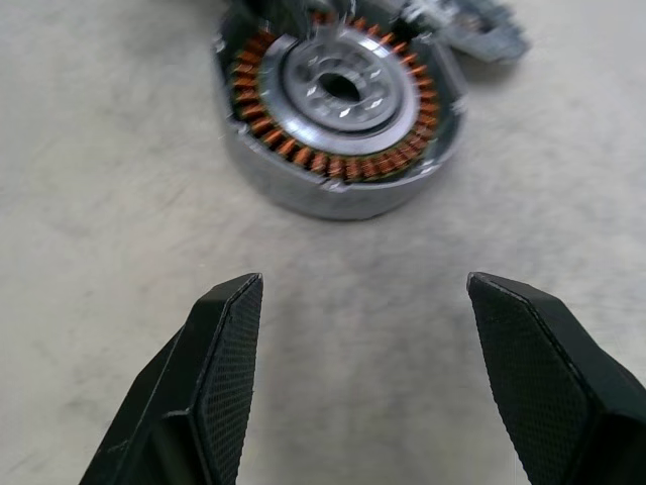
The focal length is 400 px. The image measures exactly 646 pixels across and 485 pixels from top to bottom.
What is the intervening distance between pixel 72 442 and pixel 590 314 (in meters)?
0.17

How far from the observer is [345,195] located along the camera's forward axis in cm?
12.6

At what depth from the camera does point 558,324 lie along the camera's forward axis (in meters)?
0.07

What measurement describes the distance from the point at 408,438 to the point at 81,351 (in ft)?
0.31

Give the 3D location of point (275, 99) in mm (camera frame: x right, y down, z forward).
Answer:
(-14, -47, 129)

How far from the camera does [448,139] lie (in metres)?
0.14

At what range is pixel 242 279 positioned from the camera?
0.10m

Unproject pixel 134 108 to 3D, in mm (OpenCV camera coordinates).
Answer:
(-65, -48, 140)

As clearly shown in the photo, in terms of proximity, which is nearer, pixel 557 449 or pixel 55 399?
pixel 557 449

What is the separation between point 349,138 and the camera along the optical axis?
131mm

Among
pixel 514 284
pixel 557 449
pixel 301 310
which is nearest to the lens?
pixel 557 449

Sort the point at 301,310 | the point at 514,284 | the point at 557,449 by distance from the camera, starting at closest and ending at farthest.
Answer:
the point at 557,449 → the point at 514,284 → the point at 301,310

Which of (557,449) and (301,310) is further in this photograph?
(301,310)

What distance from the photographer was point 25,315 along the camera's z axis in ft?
0.36

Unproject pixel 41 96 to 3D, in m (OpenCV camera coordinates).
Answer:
(-0.094, -0.050, 0.135)

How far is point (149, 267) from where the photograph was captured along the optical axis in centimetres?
12.2

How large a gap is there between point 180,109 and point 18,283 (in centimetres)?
7.6

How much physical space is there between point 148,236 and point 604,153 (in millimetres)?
189

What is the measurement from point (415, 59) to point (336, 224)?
7.2 cm

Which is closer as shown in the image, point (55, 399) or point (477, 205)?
point (55, 399)

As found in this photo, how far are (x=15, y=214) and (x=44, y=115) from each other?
0.121 feet

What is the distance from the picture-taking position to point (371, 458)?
0.11 m

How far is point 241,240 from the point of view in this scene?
132 millimetres
